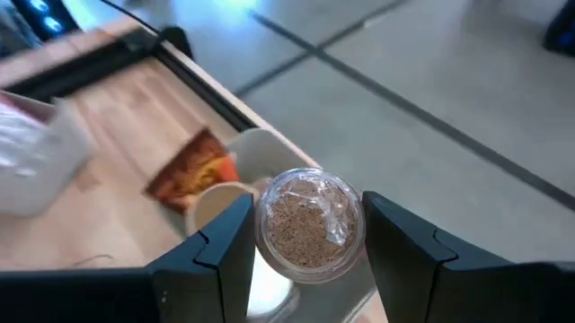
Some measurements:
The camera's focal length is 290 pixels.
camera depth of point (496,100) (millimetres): 1642
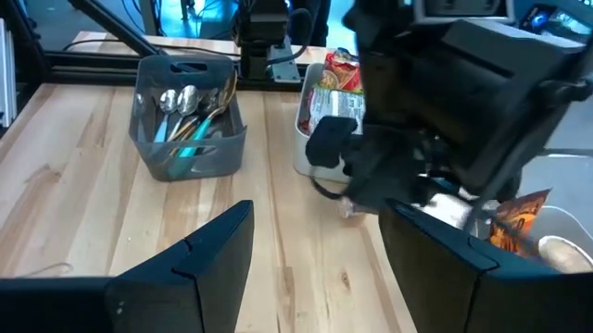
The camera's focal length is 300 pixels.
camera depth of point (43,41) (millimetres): 493
